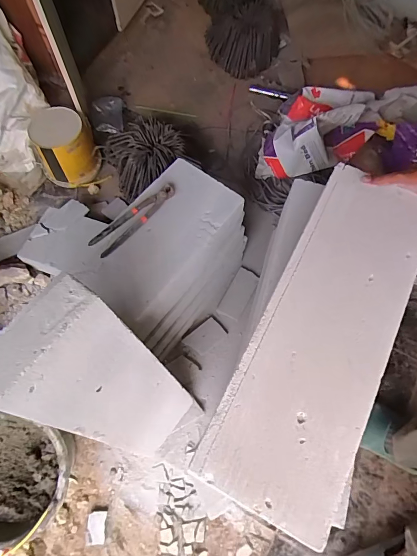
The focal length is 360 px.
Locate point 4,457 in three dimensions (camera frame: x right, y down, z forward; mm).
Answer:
(-509, 449, 894)

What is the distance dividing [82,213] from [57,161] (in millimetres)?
187

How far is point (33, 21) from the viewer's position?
1.178 metres

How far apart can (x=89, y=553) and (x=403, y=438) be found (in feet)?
2.734

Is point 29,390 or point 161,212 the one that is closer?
point 29,390

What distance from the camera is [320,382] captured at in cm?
54.2

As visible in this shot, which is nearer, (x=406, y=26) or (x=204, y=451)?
(x=204, y=451)

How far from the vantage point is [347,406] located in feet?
1.735

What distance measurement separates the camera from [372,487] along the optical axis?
3.090ft

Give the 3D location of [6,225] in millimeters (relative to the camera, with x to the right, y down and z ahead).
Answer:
(-677, -177, 1201)

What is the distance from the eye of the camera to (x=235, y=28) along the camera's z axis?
1.356 metres

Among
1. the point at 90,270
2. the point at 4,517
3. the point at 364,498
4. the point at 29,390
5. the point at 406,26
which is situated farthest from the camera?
the point at 406,26

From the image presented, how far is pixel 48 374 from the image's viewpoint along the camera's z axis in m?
0.485

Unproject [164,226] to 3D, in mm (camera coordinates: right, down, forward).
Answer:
(-98, -115, 792)

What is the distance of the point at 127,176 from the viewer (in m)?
1.196

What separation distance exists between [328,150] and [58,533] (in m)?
1.421

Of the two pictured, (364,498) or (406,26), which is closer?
(364,498)

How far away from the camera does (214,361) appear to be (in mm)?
1038

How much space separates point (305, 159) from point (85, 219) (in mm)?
730

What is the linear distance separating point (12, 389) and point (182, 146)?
937mm

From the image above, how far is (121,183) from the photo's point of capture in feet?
4.045

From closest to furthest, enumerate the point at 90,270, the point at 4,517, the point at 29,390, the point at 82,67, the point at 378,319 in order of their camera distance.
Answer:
1. the point at 29,390
2. the point at 378,319
3. the point at 90,270
4. the point at 4,517
5. the point at 82,67

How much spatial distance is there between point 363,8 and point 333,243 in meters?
1.546
